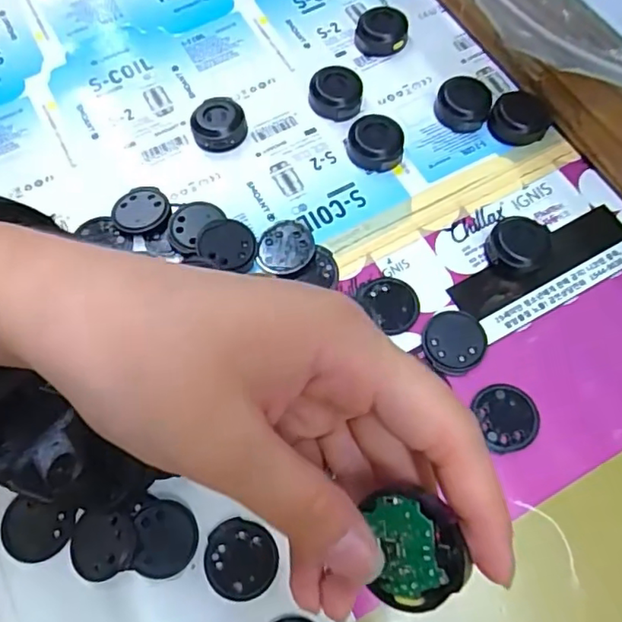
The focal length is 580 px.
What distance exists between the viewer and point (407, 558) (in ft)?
0.478

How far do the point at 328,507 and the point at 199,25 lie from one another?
321mm

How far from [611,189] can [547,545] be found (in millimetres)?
183

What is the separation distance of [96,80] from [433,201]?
0.683ft

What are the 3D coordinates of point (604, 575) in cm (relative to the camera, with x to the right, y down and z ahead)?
(11.8, 10.6, 23.2)

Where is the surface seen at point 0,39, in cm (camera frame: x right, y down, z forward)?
(-19.1, -16.7, 35.6)

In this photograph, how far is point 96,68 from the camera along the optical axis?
343 mm

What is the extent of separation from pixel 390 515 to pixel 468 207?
0.643 feet

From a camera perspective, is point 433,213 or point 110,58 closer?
point 433,213

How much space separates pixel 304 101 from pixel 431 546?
0.259 meters

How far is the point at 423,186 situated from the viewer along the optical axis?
30.6 centimetres

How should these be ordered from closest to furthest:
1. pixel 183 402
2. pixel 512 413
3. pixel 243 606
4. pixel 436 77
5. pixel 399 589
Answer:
pixel 183 402 → pixel 399 589 → pixel 243 606 → pixel 512 413 → pixel 436 77

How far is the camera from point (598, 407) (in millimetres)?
259

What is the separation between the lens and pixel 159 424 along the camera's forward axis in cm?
12.4

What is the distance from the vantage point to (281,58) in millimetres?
343

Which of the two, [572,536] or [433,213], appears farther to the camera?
[433,213]

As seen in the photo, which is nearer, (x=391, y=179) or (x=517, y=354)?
(x=517, y=354)

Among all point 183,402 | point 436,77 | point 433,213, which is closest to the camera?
point 183,402

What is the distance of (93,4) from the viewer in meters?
0.364

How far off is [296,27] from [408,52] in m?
0.070

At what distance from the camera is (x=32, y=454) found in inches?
7.05

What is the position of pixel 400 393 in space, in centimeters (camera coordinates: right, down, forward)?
(2.0, 1.9, 13.2)

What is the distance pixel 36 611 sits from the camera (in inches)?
9.00
